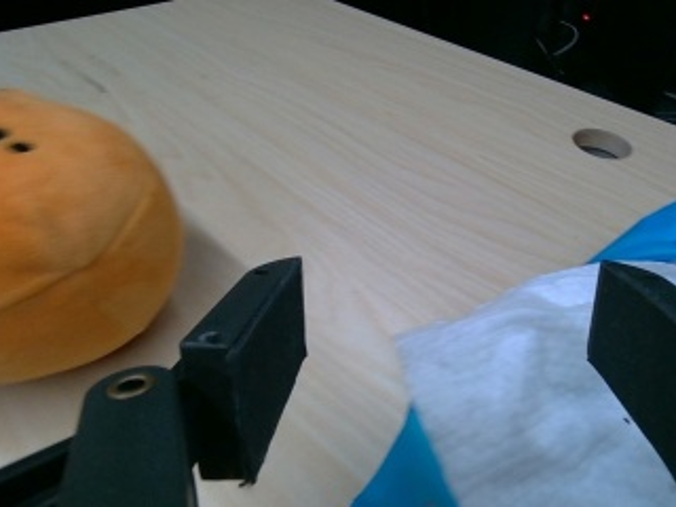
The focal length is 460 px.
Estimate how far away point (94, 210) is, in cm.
16.0
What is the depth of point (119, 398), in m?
0.062
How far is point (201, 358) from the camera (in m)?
0.067
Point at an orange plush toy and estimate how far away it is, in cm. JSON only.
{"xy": [68, 227], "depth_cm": 15.3}
